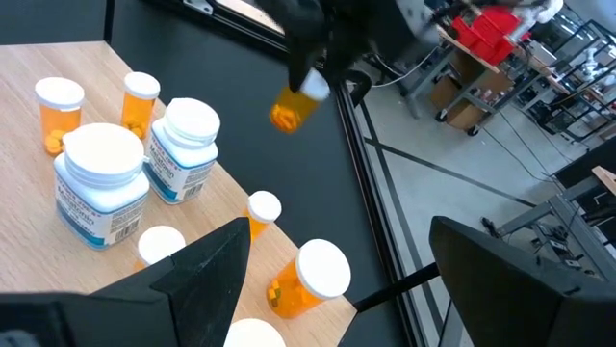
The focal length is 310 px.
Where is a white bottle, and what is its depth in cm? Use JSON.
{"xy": [180, 148], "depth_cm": 23.2}
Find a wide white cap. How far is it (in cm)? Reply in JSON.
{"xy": [161, 240], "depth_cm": 18.6}
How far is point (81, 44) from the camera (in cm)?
32.8
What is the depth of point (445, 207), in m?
2.40
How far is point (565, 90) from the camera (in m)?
4.36
